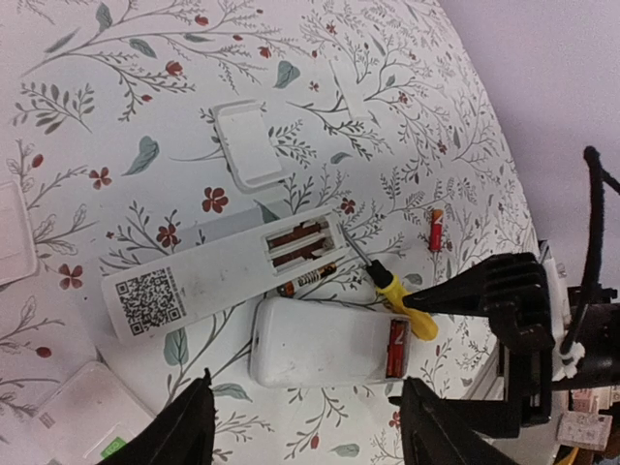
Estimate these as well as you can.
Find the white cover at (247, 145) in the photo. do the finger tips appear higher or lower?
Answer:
The finger tips are lower in the photo.
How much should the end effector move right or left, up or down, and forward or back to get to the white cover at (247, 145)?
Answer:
Roughly 3.9 cm to the left, 4.6 cm up and 14.7 cm forward.
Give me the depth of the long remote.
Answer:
About 15.4 cm from the camera.
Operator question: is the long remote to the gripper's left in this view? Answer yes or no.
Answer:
yes
